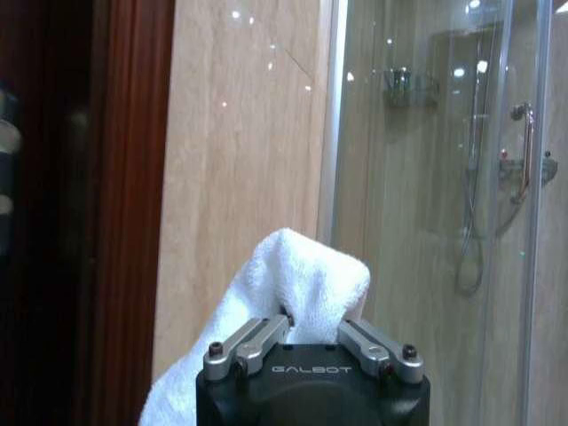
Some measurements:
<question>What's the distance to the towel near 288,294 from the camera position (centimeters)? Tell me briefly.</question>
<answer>From the lens, the towel near 288,294 is about 17.3cm away.</answer>
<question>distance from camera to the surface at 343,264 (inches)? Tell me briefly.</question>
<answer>The estimated depth of the surface at 343,264 from the camera is 6.8in.</answer>
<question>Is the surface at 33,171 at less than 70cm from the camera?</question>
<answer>Yes.</answer>
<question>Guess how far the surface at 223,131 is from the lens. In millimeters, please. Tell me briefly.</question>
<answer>The surface at 223,131 is at a depth of 454mm.</answer>
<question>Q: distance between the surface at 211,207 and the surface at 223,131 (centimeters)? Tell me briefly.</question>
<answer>The surface at 211,207 and the surface at 223,131 are 9.1cm apart.</answer>
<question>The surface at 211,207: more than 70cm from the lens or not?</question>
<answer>No.</answer>
